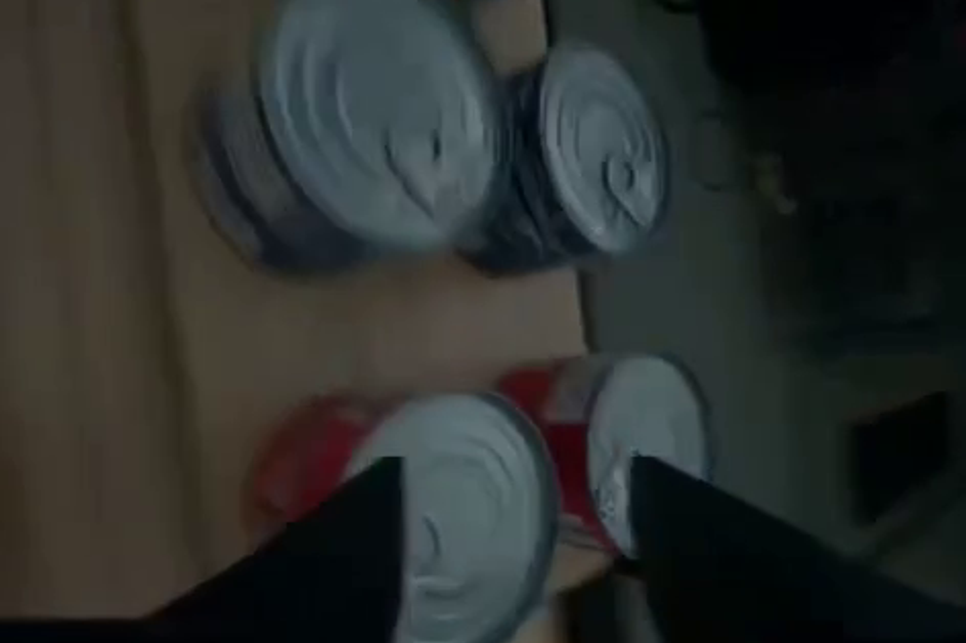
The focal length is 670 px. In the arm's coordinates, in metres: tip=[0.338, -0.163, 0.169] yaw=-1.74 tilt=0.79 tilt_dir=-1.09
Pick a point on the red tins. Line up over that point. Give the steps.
Red tins: at (451, 519)
Spot straight below the gripper: (214, 454)
Gap right in the image ≈ 0.050 m
Gap up in the image ≈ -0.019 m
Image right, in the arm's axes = (cos(yaw), sin(yaw)) = (cos(-1.74), sin(-1.74)) = (-0.168, -0.986)
Image up, in the arm's axes = (-sin(yaw), cos(yaw)) = (0.986, -0.168)
Move = gap right × image right + gap up × image up = 0.050 × (-0.168, -0.986) + (-0.019) × (0.986, -0.168) = (-0.027, -0.046) m
New position = tip + move = (0.338, -0.163) + (-0.027, -0.046) = (0.311, -0.209) m
Distance to move = √((-0.027)² + (-0.046)²) = 0.053 m
Lined up to begin with (within 0.02 m)? 0.053 ≥ 0.02, so no
